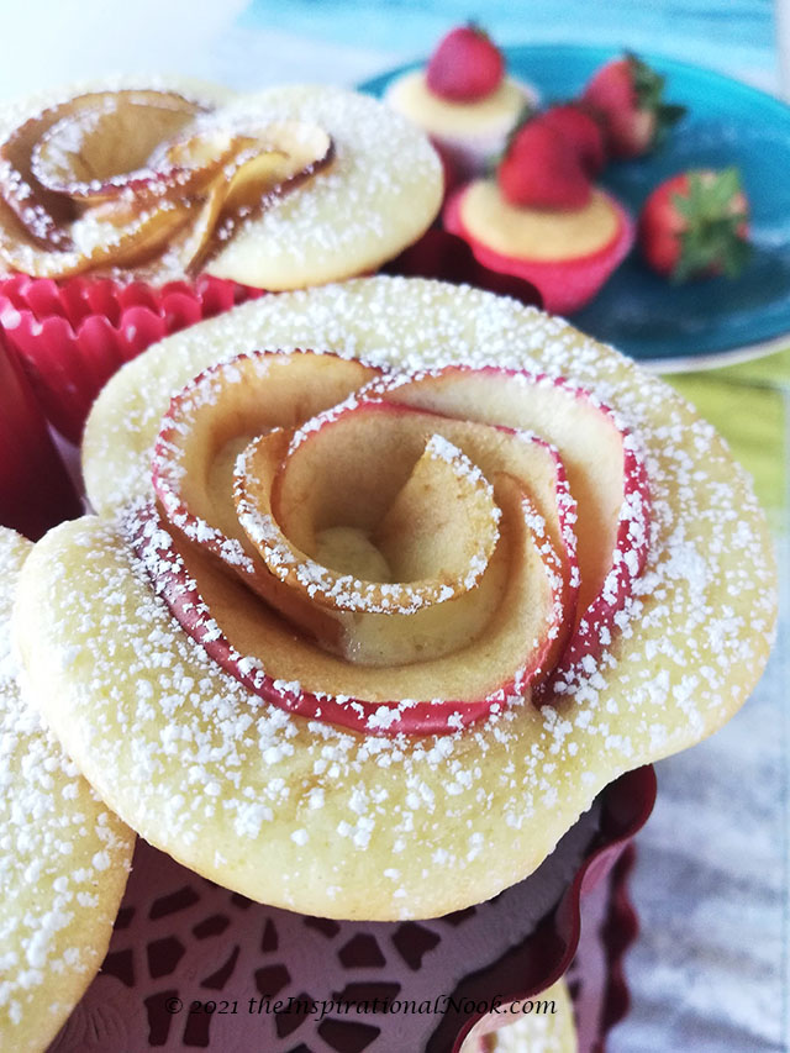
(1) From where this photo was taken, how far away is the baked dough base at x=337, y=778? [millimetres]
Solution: 153 millimeters.
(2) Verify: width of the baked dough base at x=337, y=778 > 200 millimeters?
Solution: Nope.
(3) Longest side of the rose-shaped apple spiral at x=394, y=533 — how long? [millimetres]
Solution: 65 millimeters.
